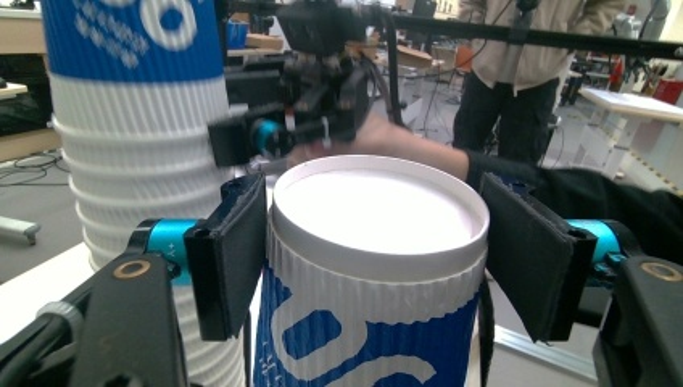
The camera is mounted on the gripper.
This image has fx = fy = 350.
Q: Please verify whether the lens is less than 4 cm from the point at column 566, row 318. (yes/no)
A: No.
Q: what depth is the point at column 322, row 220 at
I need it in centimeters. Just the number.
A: 8.5
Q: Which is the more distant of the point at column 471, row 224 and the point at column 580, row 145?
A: point at column 580, row 145
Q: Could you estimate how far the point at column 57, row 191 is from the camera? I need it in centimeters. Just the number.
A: 188.2
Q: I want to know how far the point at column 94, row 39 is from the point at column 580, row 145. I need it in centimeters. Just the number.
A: 383.8
